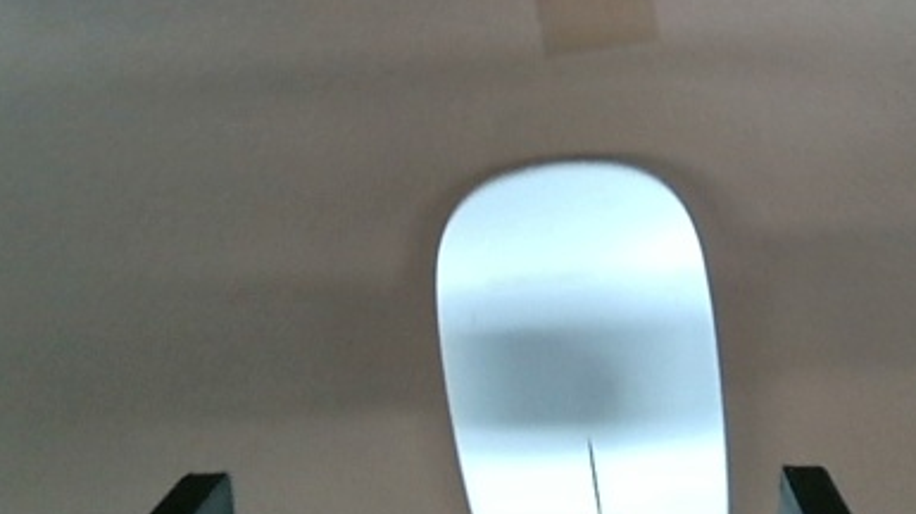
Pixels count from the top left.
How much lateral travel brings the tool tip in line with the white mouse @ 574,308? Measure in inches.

0.5 right

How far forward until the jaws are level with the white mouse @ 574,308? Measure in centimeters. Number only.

4.2

